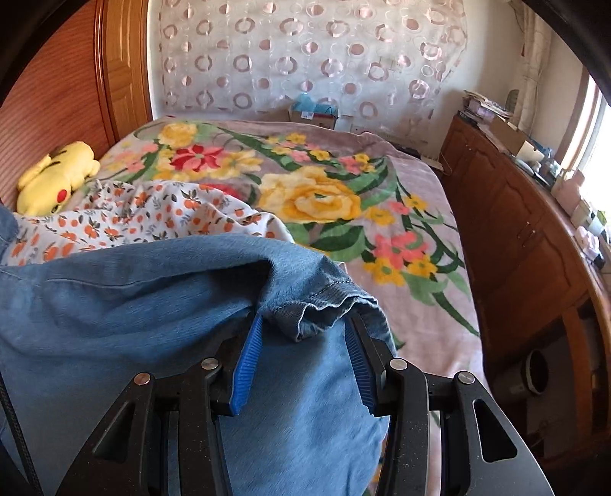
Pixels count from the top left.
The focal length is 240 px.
**Question:** Is the point at (159, 90) nearer the camera than the point at (497, 280), or is it the reverse? Answer in a sentence.
**Answer:** Of the point at (159, 90) and the point at (497, 280), the camera is closer to the point at (497, 280).

**Question:** Which is further off, the point at (391, 115) or the point at (130, 147)? Answer in a sentence.
**Answer:** Measured from the camera, the farther of the point at (391, 115) and the point at (130, 147) is the point at (391, 115).

**Question:** What distance separates the point at (386, 68) from the camera in cm? Answer in a sentence.
**Answer:** The point at (386, 68) lies at roughly 112.3 cm from the camera.

